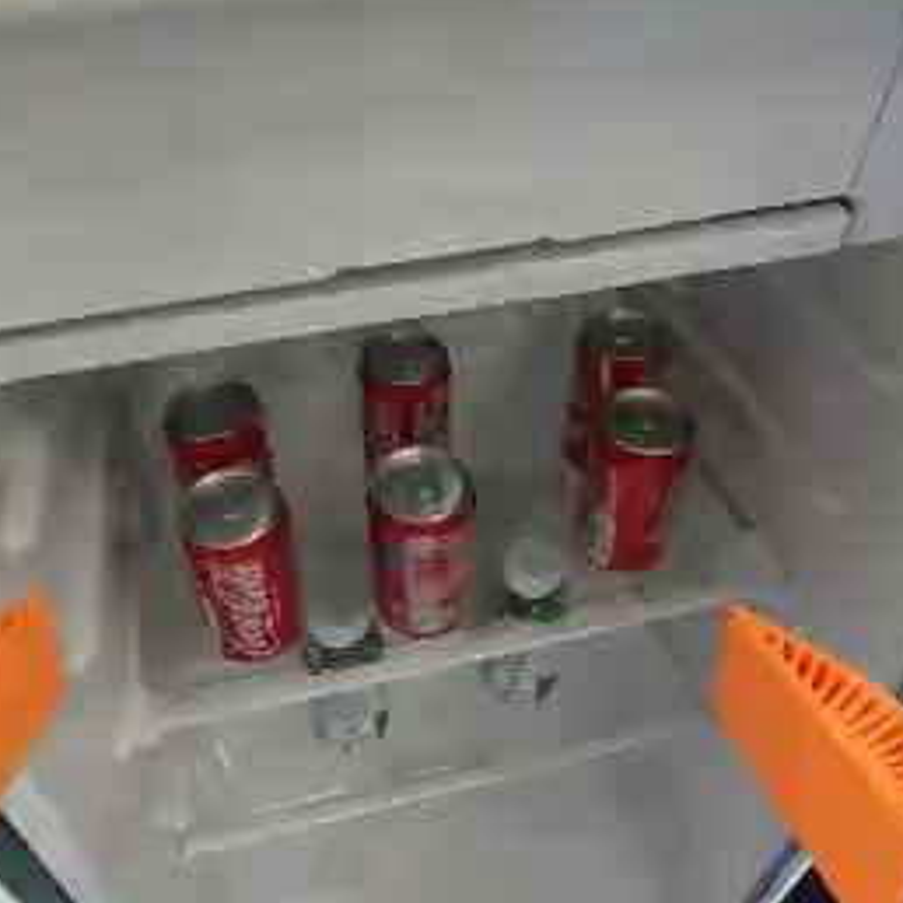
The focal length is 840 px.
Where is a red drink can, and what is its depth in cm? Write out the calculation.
Position in the image: (211, 421)
Edge pixels: (165, 439), (265, 422)
Span in the image = √((265 − 165)² + (439 − 422)²) = 101 px
Real span ≈ 5.6 cm
Depth = focal length × real span ÷ span in the image = 840 × 5.6 ÷ 101 = 46.6 cm
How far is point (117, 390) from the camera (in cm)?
56.6
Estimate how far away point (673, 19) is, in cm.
25.9
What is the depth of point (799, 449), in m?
0.465
